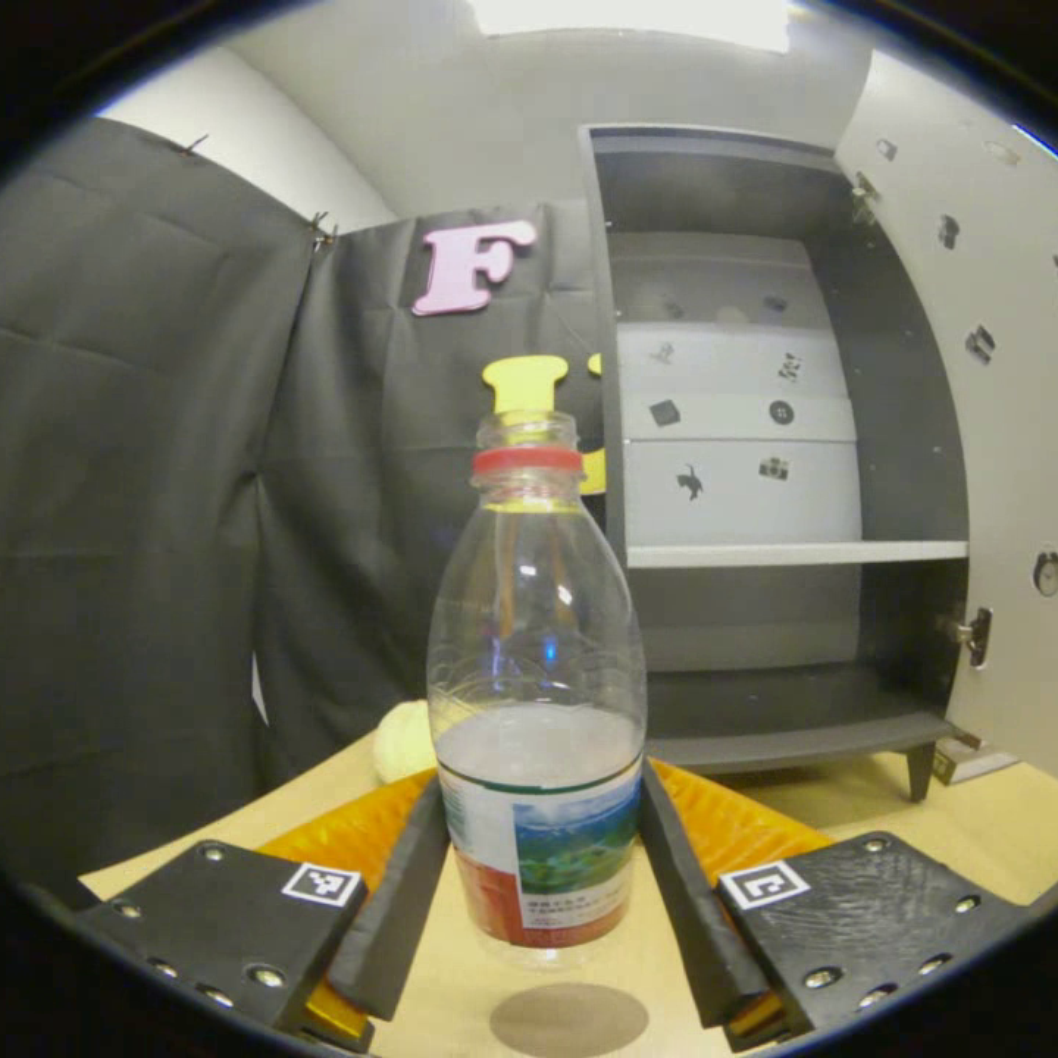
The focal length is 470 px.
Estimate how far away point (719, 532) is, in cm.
62.8
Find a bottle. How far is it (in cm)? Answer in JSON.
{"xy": [537, 651], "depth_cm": 9.9}
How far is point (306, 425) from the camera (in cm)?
89.8
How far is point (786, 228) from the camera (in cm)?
58.9
